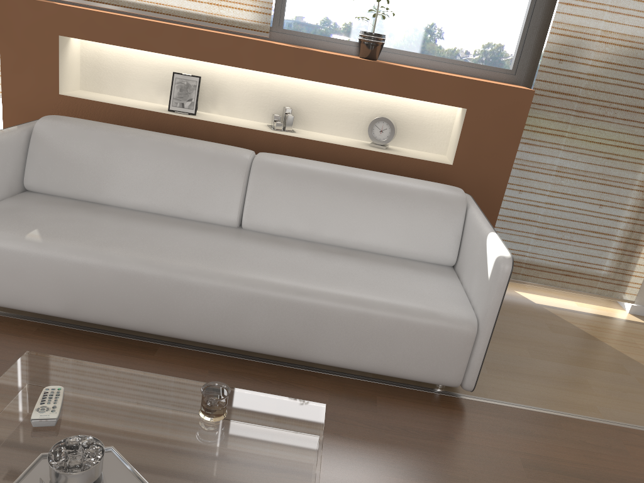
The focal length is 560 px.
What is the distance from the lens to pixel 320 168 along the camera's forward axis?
2.67 metres

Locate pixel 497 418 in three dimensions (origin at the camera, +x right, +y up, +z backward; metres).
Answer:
(0.70, -0.71, -2.23)

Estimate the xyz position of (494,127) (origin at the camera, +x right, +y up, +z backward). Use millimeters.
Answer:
(939, 623, -3044)

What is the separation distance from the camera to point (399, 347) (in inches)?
86.3

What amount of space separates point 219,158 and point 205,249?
20.6 inches

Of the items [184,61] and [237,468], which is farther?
[184,61]

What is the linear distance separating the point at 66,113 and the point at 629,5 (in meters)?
3.09

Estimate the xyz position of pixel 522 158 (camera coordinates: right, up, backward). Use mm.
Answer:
(1143, 474, -3173)

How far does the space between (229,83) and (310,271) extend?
152cm

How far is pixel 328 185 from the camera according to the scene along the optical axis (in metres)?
2.64

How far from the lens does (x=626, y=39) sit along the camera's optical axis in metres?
2.93

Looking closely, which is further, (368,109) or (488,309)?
(368,109)

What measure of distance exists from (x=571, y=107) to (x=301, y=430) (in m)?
2.44

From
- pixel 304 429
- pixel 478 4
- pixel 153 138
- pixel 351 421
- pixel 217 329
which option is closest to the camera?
pixel 304 429

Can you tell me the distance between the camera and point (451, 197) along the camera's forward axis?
2.66 m

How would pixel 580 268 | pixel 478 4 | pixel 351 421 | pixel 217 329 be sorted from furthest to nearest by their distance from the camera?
pixel 580 268 → pixel 478 4 → pixel 217 329 → pixel 351 421

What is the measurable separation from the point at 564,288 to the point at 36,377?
2969mm

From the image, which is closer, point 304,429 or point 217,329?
point 304,429

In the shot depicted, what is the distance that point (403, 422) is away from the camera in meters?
2.11

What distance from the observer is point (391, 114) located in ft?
10.8

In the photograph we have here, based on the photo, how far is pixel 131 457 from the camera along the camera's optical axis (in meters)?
1.34

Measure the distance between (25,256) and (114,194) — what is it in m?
0.59

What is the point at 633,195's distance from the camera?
321 cm
